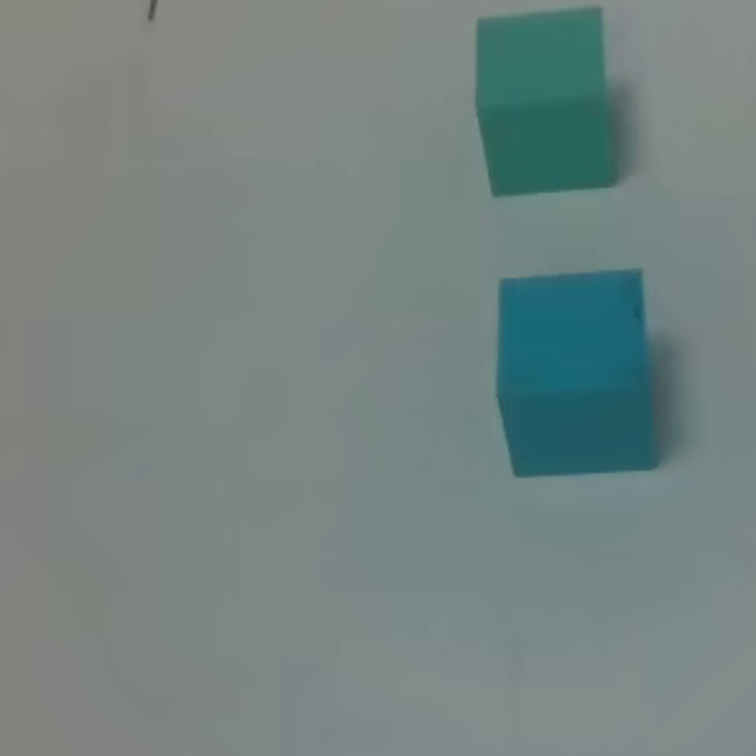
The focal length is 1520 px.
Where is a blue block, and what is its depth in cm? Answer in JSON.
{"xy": [574, 386], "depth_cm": 37.4}
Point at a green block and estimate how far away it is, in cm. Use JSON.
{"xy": [541, 61], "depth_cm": 44.6}
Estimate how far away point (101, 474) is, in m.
0.413
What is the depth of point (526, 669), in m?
0.371
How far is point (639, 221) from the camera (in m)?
0.457
